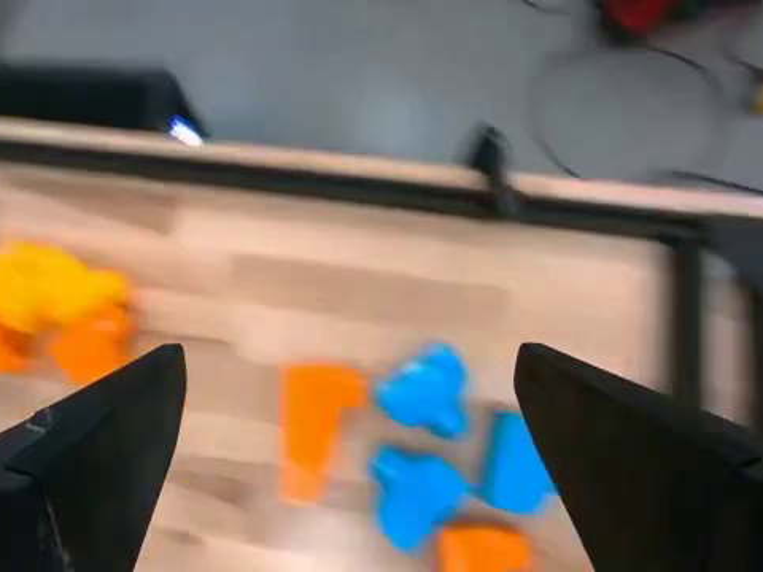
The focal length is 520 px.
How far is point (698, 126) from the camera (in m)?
1.273
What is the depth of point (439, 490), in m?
0.346
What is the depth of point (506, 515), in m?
0.363
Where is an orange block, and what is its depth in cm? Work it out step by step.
Pixel: (477, 548)
Edges: (437, 548), (530, 548)
Size in pixels = 530 - 437 = 93 px
True size ≈ 6.1 cm
Distance from the camera = focal length · true size / size in pixels = 520 · 6.1 / 93 = 34.1 cm
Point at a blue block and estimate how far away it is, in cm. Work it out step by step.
Pixel: (420, 391)
Edges: (405, 363), (460, 435)
Size in pixels = √((460 - 405)² + (435 - 363)²) = 91 px
True size ≈ 6.2 cm
Distance from the camera = focal length · true size / size in pixels = 520 · 6.2 / 91 = 35.4 cm
